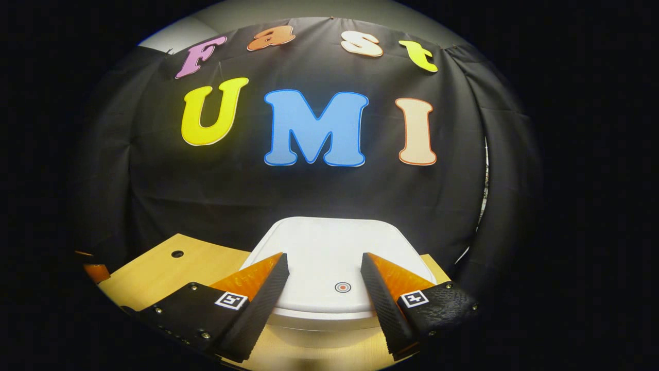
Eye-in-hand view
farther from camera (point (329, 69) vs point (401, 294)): Point (329, 69)
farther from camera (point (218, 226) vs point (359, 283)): Point (218, 226)
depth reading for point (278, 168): 20.6 in
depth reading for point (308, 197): 21.7 in
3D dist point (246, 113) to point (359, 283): 23.9 in
